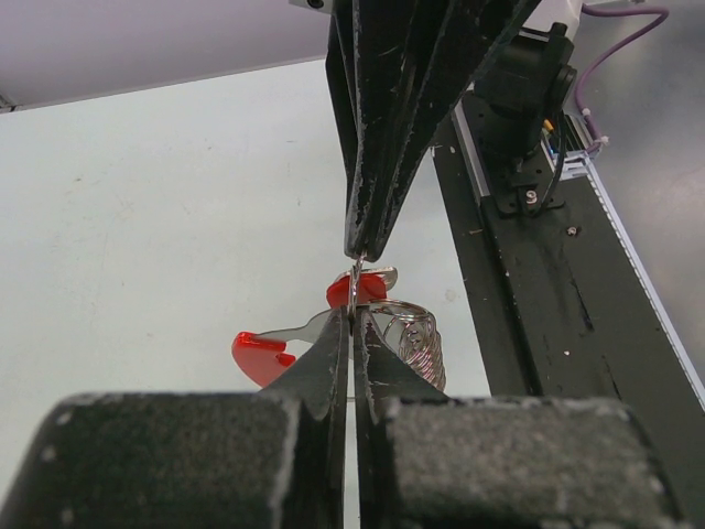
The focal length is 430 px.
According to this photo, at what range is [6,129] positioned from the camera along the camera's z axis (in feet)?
2.092

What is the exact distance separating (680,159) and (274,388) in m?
0.558

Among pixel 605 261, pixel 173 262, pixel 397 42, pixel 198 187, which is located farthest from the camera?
pixel 198 187

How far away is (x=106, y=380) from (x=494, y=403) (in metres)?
0.475

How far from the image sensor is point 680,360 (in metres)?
0.365

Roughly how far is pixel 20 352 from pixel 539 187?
57.8 cm

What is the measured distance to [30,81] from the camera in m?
0.693

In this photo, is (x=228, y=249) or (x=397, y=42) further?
(x=228, y=249)

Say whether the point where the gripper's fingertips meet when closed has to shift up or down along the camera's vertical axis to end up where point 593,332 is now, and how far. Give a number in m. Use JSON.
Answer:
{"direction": "down", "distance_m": 0.041}

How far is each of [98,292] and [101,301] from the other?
0.045 feet

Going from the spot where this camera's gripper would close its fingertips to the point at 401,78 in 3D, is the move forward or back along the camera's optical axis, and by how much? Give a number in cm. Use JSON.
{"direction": "back", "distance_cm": 3.5}

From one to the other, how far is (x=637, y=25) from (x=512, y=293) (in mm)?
468

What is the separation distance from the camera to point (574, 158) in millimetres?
487

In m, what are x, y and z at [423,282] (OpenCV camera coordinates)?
(0.068, 0.015, 0.436)

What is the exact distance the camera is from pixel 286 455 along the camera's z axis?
0.036 metres

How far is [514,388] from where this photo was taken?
1.239ft

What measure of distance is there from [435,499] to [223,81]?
0.706 m

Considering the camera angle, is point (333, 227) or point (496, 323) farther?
point (333, 227)

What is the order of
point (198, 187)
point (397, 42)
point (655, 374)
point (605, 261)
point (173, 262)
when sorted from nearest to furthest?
point (397, 42) < point (655, 374) < point (605, 261) < point (173, 262) < point (198, 187)

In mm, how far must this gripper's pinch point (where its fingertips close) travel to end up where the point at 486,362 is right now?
280

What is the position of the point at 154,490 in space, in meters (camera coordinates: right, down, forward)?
(-0.014, 0.016, 0.031)

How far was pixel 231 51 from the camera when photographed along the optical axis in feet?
2.235

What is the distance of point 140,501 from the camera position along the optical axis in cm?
3.0

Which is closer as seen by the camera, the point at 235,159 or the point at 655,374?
the point at 655,374

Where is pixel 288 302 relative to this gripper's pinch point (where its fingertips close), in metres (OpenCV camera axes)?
(-0.068, 0.018, 0.291)

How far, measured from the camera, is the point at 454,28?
0.351 feet

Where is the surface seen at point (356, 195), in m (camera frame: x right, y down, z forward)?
(0.000, -0.023, 0.135)
